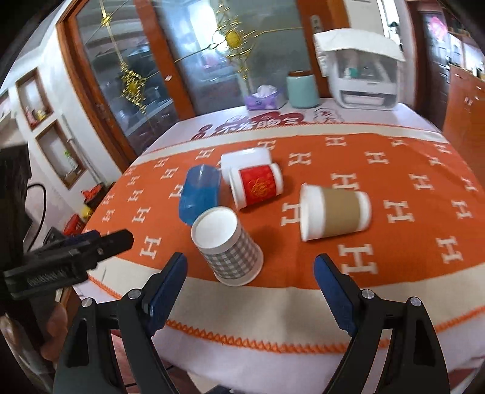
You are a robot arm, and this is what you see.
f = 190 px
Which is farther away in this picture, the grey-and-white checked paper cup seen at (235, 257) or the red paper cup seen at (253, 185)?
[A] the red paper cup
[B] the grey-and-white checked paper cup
A
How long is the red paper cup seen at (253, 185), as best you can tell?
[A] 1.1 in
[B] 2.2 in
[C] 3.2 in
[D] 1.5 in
C
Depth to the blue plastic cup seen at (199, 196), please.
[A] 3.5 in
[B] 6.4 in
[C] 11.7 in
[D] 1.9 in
C
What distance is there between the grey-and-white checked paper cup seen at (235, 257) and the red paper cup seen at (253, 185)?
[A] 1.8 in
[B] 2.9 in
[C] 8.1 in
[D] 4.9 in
D
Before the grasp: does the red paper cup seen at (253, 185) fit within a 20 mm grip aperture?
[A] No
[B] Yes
A
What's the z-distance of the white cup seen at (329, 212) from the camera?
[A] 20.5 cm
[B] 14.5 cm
A
